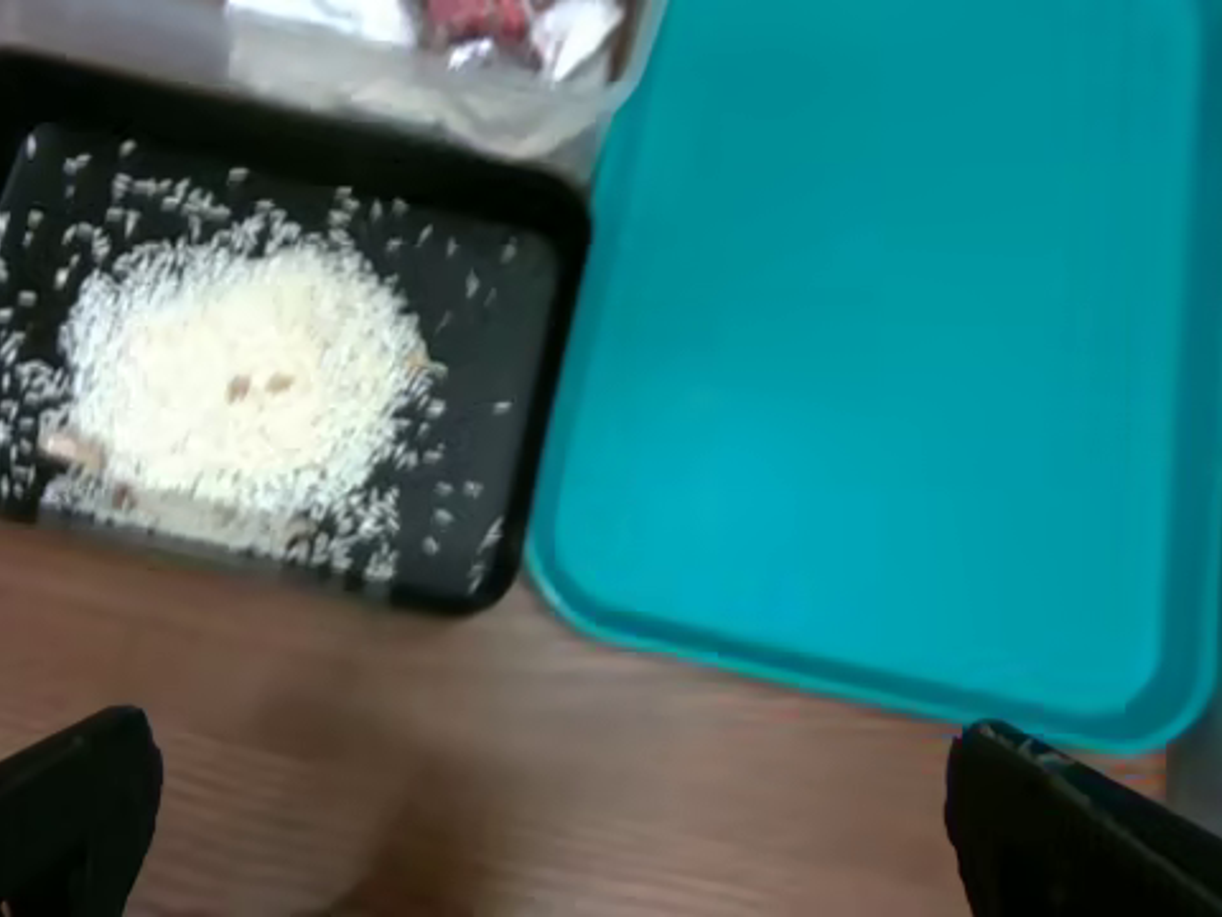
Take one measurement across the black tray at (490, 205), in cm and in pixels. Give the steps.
Actual size ≈ 18.7 cm
Edge pixels: (151, 547), (248, 102)
Size in the image = √((248 − 151)² + (547 − 102)²) = 455 px
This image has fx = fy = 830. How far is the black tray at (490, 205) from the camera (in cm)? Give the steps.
Depth = focal length × actual size ÷ size in the image = 830 × 18.7 ÷ 455 = 34.1 cm
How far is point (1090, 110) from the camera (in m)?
0.41
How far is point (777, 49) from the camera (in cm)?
40.6
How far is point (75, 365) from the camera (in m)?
0.35
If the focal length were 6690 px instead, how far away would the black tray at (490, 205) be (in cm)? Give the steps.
Depth = focal length × actual size ÷ size in the image = 6690 × 18.7 ÷ 455 = 275.0 cm
